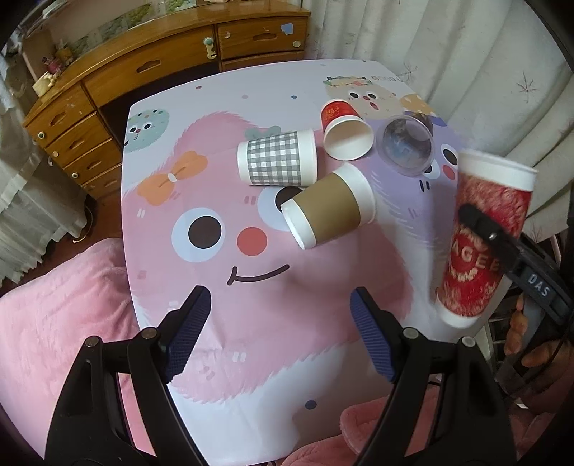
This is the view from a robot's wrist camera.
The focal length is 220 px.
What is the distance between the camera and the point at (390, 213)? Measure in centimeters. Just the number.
27.3
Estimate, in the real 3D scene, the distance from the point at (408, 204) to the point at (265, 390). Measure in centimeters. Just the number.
30.4
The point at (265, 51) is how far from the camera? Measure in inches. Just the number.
24.7
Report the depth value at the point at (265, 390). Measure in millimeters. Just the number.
187
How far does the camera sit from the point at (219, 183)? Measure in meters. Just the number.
0.275
